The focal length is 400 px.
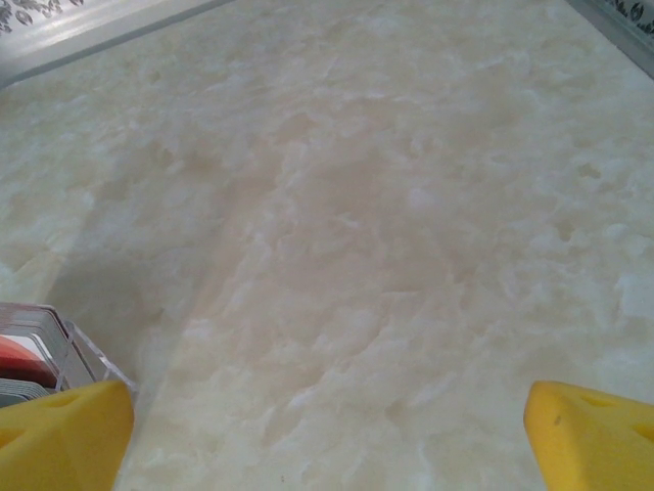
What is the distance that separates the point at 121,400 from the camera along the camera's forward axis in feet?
0.292

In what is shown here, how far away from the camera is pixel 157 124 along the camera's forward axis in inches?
14.41

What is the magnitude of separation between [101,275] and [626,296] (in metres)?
0.343

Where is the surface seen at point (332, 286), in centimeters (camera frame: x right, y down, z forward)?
(0.3, 2.4, 25.7)

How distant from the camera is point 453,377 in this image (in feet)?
0.716

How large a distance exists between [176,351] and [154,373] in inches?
0.73

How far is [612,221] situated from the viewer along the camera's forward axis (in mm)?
241

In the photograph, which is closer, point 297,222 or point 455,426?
point 455,426

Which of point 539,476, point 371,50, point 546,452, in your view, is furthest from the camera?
point 371,50

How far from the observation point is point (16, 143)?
395 mm

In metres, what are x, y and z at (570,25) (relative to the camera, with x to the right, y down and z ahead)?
(0.199, -0.183, 0.325)

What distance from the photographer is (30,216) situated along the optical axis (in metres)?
0.343

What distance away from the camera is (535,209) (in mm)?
255

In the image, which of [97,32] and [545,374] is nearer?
[545,374]

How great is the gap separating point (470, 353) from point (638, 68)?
0.826 ft

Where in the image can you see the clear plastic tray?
[77,349]

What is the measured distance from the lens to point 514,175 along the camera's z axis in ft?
0.885
